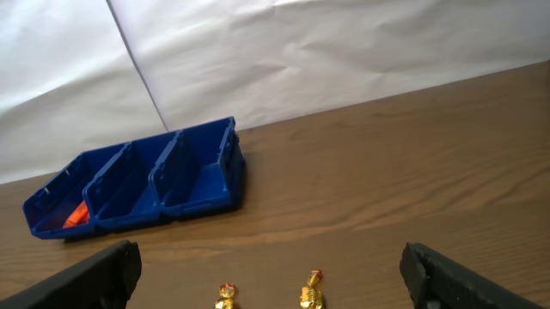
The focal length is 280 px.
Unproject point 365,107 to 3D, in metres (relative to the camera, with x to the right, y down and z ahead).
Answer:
(0.187, -0.101, 0.571)

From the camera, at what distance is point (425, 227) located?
0.954ft

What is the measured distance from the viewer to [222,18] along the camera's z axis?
0.503 m

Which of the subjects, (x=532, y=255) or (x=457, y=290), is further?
(x=532, y=255)

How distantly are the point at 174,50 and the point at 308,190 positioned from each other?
370mm

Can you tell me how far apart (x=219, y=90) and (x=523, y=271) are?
51.7cm

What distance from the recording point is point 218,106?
0.589 meters

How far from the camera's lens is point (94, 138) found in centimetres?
63.2

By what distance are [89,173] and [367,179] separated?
47.3 cm

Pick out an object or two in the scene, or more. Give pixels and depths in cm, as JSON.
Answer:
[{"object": "white backdrop", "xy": [326, 51], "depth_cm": 54.3}, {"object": "gold candies", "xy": [311, 290], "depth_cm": 25.1}]

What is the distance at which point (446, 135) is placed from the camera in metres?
0.420

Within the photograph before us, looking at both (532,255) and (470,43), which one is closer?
(532,255)

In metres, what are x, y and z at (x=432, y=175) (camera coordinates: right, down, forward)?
(0.201, 0.023, 0.353)

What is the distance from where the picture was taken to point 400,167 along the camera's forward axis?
38.3cm

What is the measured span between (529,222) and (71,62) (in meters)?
0.736

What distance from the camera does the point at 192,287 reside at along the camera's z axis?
299mm

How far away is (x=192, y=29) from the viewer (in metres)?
0.512

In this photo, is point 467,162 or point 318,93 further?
point 318,93
